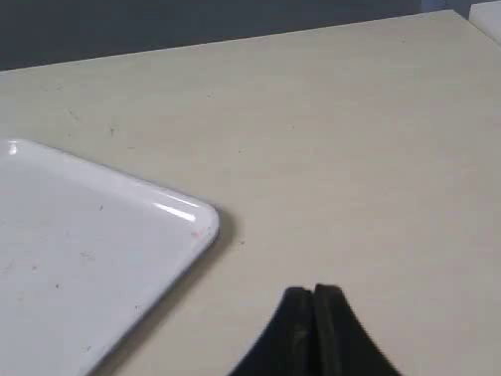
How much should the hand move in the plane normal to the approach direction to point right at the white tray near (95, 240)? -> left 159 millimeters and down 89 millimeters
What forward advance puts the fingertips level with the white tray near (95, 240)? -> 228 millimeters
